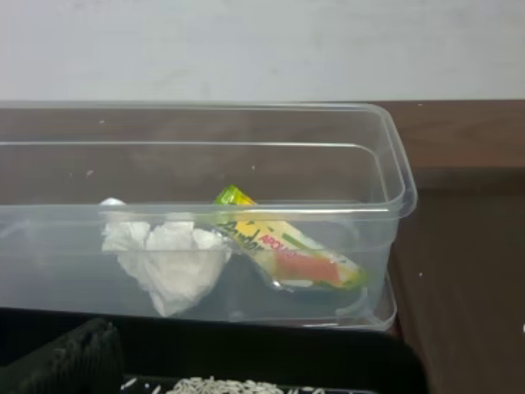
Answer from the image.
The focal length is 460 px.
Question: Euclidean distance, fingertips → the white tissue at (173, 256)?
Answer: 18.4 centimeters away.

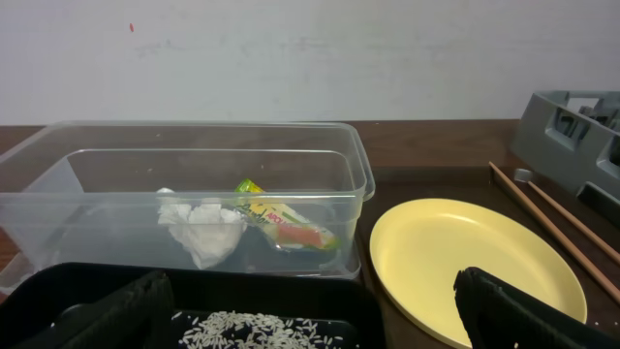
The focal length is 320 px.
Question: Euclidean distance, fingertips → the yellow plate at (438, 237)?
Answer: 28.8 centimeters away.

